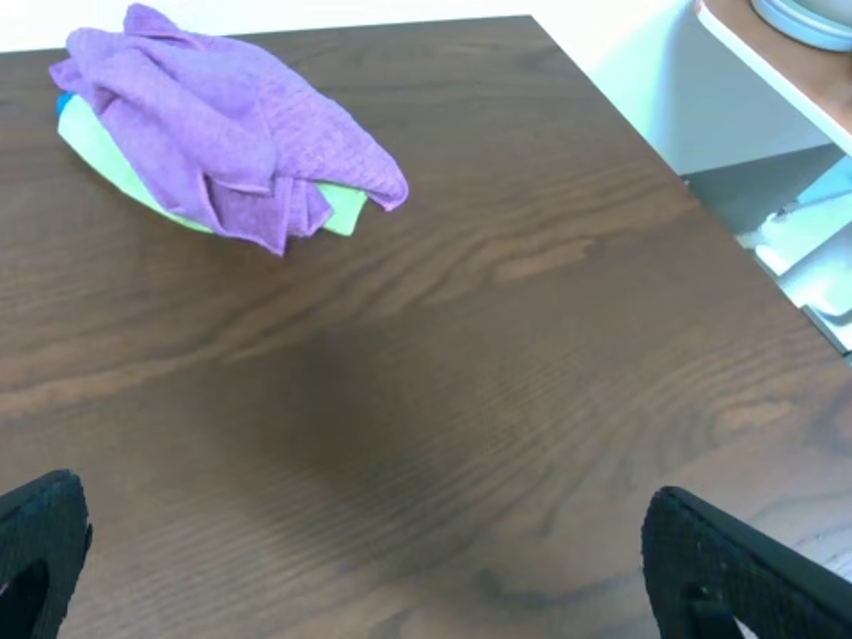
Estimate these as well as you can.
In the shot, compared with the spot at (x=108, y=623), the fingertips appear higher.
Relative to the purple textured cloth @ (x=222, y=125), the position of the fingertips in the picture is lower.
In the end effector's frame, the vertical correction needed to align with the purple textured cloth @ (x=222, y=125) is 0.030 m up.
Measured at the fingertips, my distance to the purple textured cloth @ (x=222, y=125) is 0.329 m.
